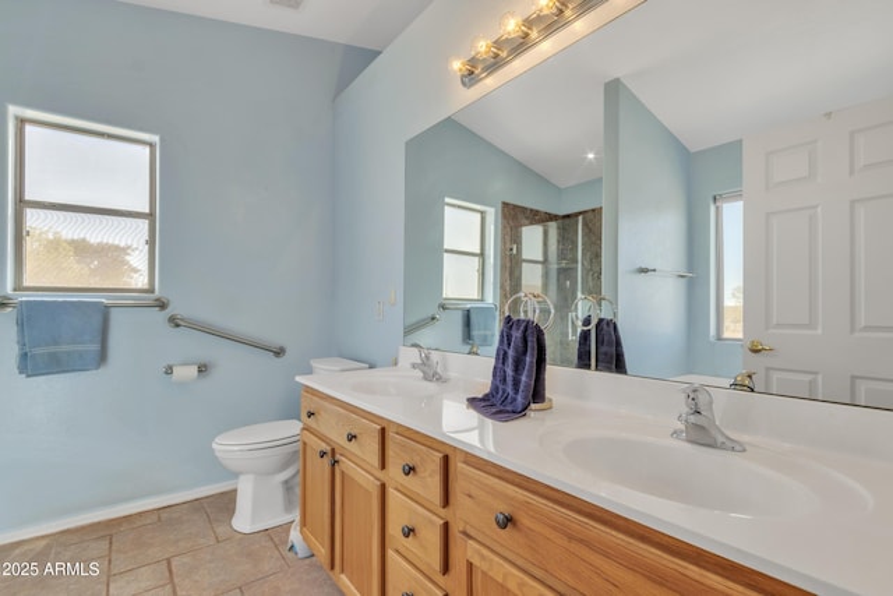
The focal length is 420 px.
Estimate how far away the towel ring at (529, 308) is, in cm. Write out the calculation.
Endpoints: (506, 301), (554, 318)
True size ≈ 17.6 cm
Size in pixels = sqrt((554 - 506)^2 + (318 - 301)^2) = 51 px
Depth = focal length * true size / size in pixels = 420 * 17.6 / 51 = 144.9 cm
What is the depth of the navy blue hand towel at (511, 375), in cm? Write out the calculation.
Endpoints: (539, 324), (495, 420)
True size ≈ 30.9 cm
Size in pixels = sqrt((539 - 495)^2 + (420 - 324)^2) = 106 px
Depth = focal length * true size / size in pixels = 420 * 30.9 / 106 = 122.4 cm
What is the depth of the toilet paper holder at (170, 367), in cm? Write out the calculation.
Endpoints: (163, 369), (208, 367)
True size ≈ 25.3 cm
Size in pixels = sqrt((208 - 163)^2 + (369 - 367)^2) = 45 px
Depth = focal length * true size / size in pixels = 420 * 25.3 / 45 = 236.1 cm
